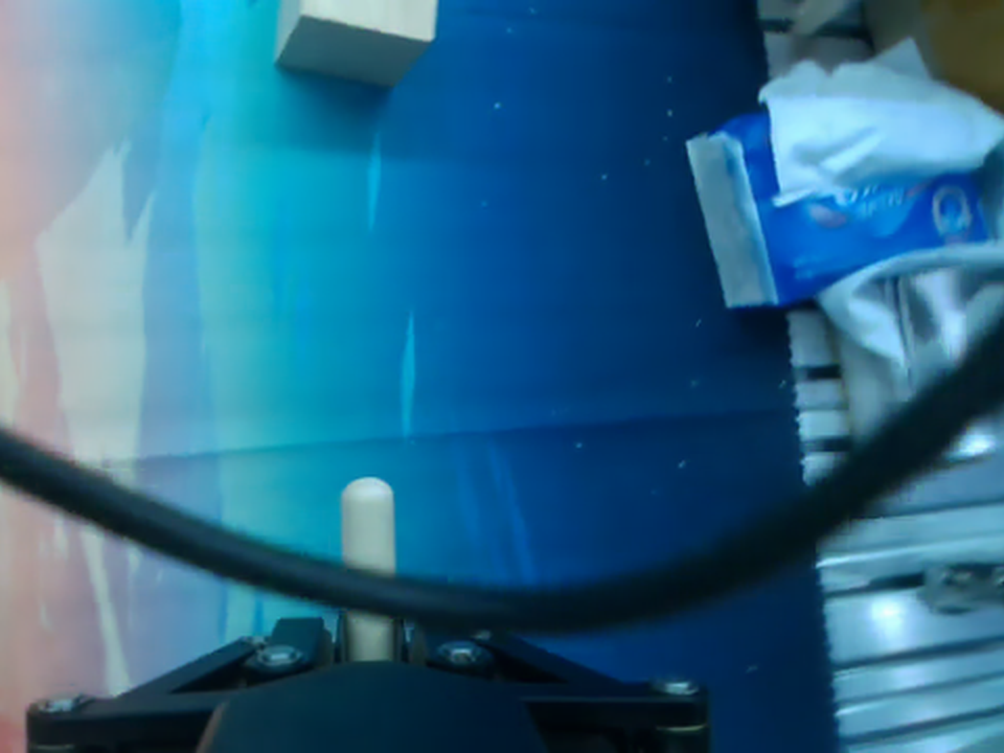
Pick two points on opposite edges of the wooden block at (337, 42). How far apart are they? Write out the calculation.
Real size ≈ 6.8 cm
Endpoints: (279, 42), (429, 42)
Size in pixels = 429 − 279 = 150 px
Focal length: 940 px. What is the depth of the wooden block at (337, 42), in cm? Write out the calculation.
Distance = focal length × real size ÷ size in pixels = 940 × 6.8 ÷ 150 = 42.6 cm
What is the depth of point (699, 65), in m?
0.515
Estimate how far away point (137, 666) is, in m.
0.409
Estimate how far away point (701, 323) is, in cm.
50.2
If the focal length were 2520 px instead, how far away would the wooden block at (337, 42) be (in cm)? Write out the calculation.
Distance = focal length × real size ÷ size in pixels = 2520 × 6.8 ÷ 150 = 114.2 cm
